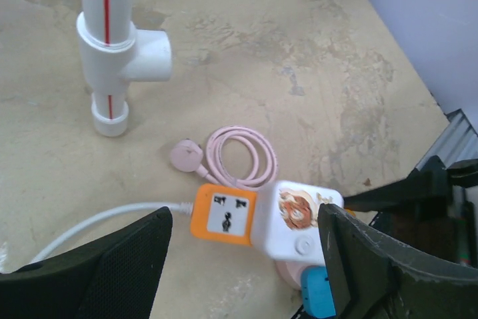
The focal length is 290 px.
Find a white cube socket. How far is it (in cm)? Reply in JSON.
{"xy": [284, 232], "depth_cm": 20.1}
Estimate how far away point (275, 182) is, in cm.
21.0
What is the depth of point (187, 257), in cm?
32.7
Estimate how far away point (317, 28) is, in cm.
54.5
